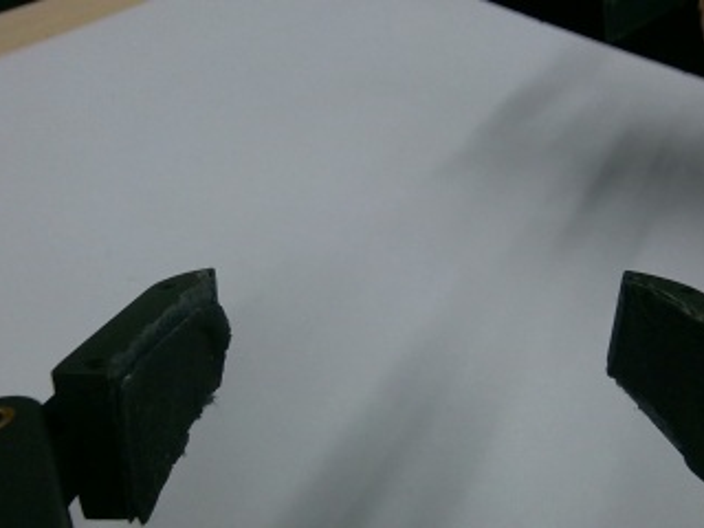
(1) Distance of the spot at pixel column 623, row 346 from the lens? Measure in cm.
Solution: 9.0 cm.
(2) Please verify whether the lens is less than 9 cm from the spot at pixel column 548, row 469.
Solution: No.
(3) Tell me the distance from the camera to the spot at pixel column 82, row 210. Measure in cm.
Solution: 25.2 cm.
(4) Estimate the camera's range to the spot at pixel column 346, row 146. Measure in cm.
Solution: 29.8 cm.
(5) So how far away from us is the spot at pixel column 102, row 469 in this picture? Measure in cm.
Solution: 6.9 cm.
